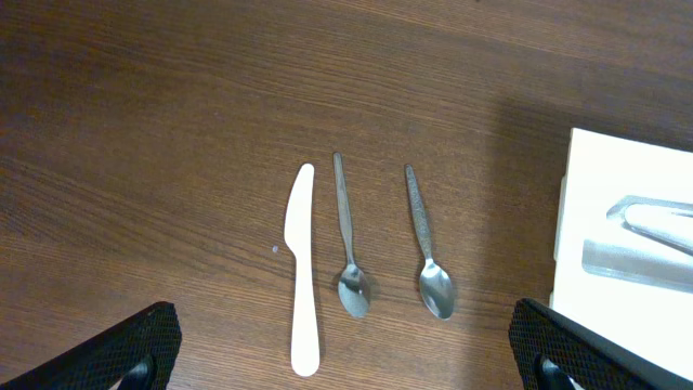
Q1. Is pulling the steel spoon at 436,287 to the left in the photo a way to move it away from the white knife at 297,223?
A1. no

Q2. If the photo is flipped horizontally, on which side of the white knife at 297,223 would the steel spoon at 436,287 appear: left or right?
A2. left

